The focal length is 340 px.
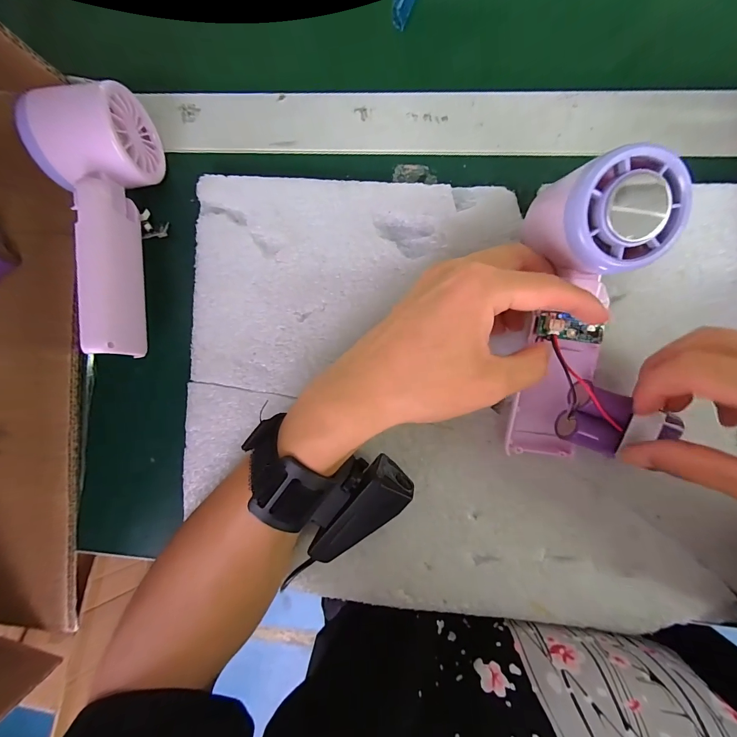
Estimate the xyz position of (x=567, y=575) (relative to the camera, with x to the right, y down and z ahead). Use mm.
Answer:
(128, 134, 217)

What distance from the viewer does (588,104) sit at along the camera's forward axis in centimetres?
22.2

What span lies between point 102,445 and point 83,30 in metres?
0.41

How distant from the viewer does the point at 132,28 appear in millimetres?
370

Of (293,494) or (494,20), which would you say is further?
(494,20)

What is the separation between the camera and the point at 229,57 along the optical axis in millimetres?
454

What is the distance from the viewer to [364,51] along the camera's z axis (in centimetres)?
51.2

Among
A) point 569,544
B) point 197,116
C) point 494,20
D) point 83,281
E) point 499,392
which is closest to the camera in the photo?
point 499,392

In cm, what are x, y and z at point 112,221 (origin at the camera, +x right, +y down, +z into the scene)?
(-15.9, -9.1, 21.1)

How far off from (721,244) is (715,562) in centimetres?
19.6

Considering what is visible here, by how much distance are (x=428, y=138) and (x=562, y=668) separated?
33.8 cm

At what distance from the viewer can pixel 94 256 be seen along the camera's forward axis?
20.1 centimetres

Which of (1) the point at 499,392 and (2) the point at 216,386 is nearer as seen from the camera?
(1) the point at 499,392

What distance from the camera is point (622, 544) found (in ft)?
0.70

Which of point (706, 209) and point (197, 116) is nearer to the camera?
point (706, 209)

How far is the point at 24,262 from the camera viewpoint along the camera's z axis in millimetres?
250

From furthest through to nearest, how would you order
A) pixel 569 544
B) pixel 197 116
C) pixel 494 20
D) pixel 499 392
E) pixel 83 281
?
pixel 494 20 → pixel 197 116 → pixel 569 544 → pixel 83 281 → pixel 499 392

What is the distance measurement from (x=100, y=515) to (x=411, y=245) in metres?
0.31

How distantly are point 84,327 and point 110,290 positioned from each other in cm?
2.8

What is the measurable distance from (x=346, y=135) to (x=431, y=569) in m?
0.30

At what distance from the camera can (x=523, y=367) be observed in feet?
0.55

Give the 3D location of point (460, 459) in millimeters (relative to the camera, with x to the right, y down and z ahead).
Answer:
(61, 61, 225)

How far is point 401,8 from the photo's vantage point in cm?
22.9
